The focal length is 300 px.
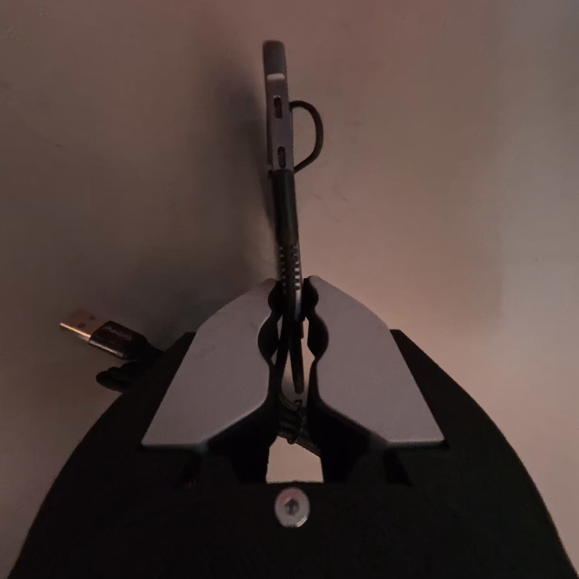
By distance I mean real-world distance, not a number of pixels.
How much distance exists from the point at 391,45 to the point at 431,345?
0.590 ft

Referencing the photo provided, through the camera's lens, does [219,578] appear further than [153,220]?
No

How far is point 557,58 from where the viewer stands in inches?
7.92

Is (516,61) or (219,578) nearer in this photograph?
(219,578)

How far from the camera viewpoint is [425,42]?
17.5 cm

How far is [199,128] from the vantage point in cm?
14.9

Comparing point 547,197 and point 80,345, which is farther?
point 547,197

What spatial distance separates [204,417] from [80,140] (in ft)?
0.45

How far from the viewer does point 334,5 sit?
0.525ft

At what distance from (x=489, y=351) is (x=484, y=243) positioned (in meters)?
0.08

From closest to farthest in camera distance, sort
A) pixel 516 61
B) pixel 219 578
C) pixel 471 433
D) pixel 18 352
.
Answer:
pixel 219 578, pixel 471 433, pixel 18 352, pixel 516 61

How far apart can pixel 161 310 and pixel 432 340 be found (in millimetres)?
168

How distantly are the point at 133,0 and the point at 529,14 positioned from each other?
0.23m

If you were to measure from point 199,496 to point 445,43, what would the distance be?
24.6 centimetres

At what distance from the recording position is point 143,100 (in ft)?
0.46

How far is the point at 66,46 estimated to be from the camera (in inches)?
5.22

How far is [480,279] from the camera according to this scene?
20.2 centimetres

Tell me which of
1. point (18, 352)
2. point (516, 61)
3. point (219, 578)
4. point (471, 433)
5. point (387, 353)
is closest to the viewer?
point (219, 578)

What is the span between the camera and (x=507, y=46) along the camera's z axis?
0.623ft

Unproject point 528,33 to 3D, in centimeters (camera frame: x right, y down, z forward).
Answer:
(15.3, -16.2, 19.3)

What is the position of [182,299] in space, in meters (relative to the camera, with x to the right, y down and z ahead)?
(-0.054, 0.006, 0.153)

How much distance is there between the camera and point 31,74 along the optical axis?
0.13 meters

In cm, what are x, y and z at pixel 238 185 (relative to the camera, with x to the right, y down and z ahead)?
(-2.6, -5.3, 15.6)
